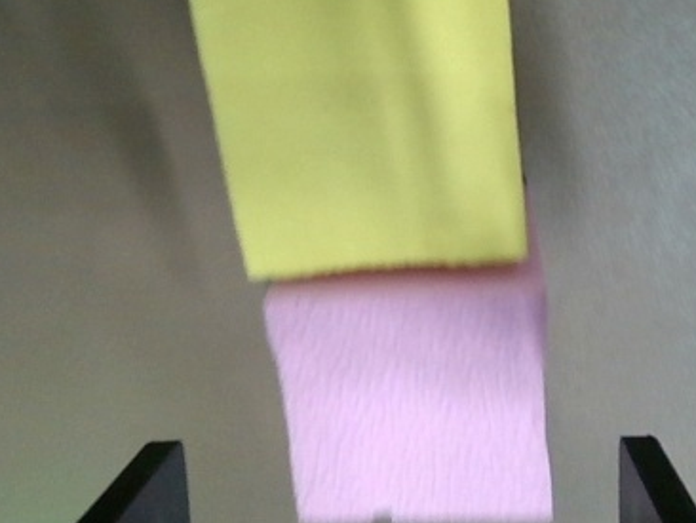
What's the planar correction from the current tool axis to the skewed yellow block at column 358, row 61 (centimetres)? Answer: 0.6 cm left / 8.4 cm up
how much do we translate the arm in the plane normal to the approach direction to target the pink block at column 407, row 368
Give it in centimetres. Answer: 0.1 cm right / 2.2 cm up
